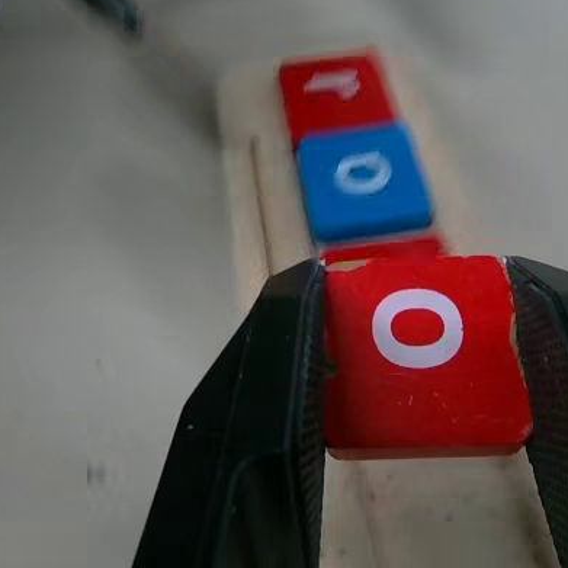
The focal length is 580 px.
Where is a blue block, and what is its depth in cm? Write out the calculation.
Location: (363, 189)
Endpoints: (302, 193), (422, 173)
Size in the image = sqrt((422 - 302)^2 + (193 - 173)^2) = 122 px
Real size ≈ 3.0 cm
Depth = focal length * real size / size in the image = 580 * 3.0 / 122 = 14.3 cm
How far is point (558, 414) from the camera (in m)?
0.072
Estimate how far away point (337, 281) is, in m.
0.094
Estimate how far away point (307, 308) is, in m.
0.080
